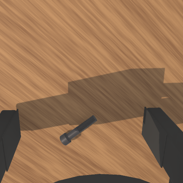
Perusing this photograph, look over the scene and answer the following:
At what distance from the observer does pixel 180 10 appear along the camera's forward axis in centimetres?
13.7

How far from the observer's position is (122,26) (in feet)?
0.447

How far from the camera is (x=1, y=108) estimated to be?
146 mm

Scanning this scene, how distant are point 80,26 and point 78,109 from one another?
0.180 feet

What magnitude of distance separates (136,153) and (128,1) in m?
0.107

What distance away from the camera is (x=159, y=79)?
0.151 metres

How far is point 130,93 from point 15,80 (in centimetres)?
7.6

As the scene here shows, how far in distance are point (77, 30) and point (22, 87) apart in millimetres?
51

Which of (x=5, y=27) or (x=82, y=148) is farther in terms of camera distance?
(x=82, y=148)

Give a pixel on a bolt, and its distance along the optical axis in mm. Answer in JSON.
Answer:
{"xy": [77, 131], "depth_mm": 151}

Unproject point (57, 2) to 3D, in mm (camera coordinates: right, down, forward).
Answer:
(-19, -51, 127)

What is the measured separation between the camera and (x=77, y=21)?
5.20 inches

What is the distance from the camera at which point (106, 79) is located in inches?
5.77

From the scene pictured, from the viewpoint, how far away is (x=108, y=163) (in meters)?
0.170

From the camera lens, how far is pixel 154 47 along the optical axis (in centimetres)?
14.3

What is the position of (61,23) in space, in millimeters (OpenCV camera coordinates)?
(-18, -41, 131)

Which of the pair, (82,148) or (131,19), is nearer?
(131,19)
